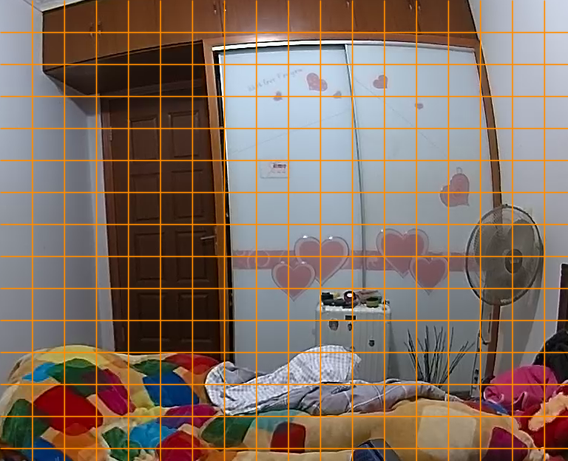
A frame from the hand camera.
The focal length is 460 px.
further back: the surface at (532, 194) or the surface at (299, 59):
surface at (299, 59)
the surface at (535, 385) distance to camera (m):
1.3
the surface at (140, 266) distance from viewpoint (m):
3.1
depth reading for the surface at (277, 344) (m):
2.4
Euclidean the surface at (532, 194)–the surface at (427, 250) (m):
0.7
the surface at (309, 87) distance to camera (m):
2.4
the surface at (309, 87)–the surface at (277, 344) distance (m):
1.4
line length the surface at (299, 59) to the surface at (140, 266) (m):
1.8
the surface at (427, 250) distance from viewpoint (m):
2.4
